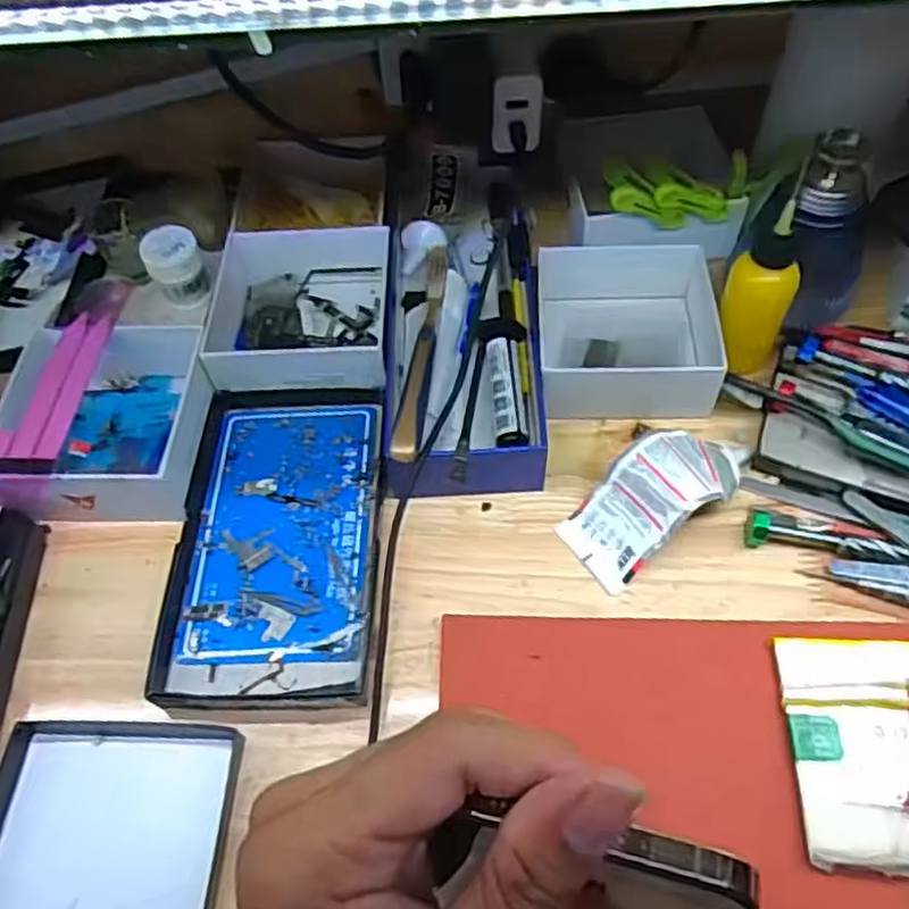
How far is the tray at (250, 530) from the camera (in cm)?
39.4
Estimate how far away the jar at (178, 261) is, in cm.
48.2
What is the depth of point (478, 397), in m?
0.412
